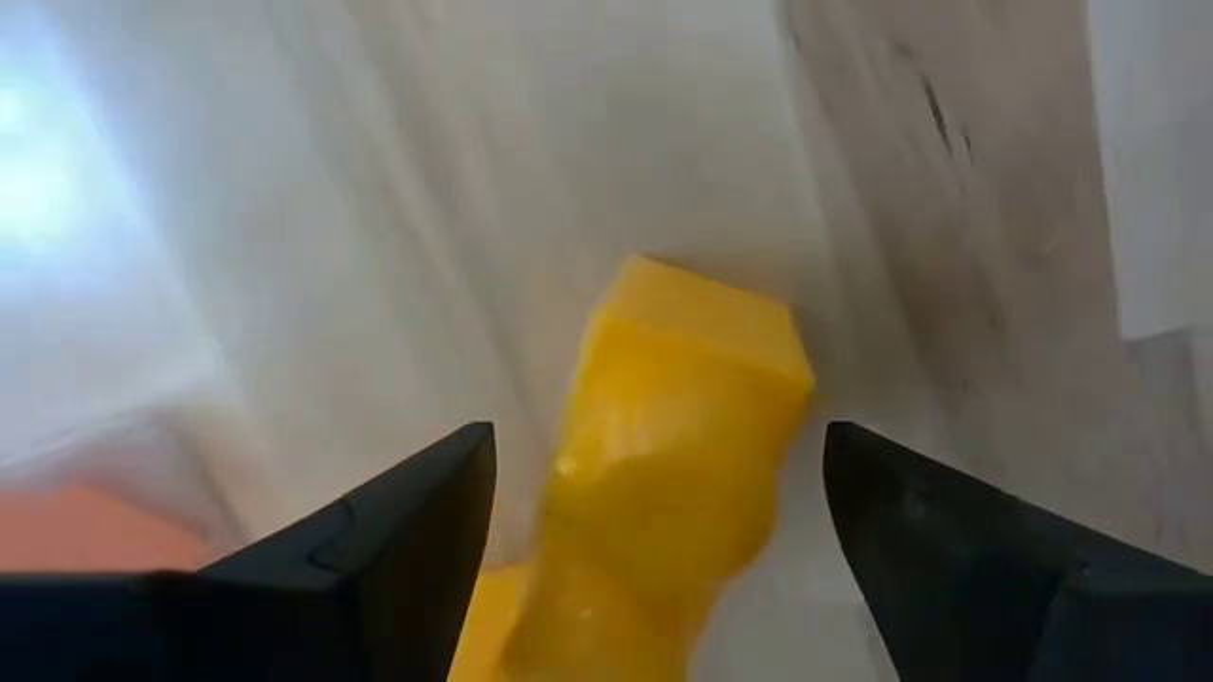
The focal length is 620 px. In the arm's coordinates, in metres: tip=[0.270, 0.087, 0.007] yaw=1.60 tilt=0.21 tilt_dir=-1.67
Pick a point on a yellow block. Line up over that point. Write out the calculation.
Yellow block: at (673, 455)
Where the gripper would land: (667, 453)
Error right in the image ≈ 0.003 m
Error up in the image ≈ 0.011 m
Image right, in the arm's axes = (cos(yaw), sin(yaw)) = (cos(1.60), sin(1.60)) = (-0.029, 1.000)
Image up, in the arm's axes = (-sin(yaw), cos(yaw)) = (-1.000, -0.029)
Move = error right × image right + error up × image up = 0.003 × (-0.029, 1.000) + 0.011 × (-1.000, -0.029) = (-0.011, 0.003) m
New position = tip + move = (0.270, 0.087) + (-0.011, 0.003) = (0.259, 0.090) m
Distance to move = √((-0.011)² + 0.003²) = 0.011 m
Lined up before moving (within 0.02 m)? 0.011 < 0.02, so yes
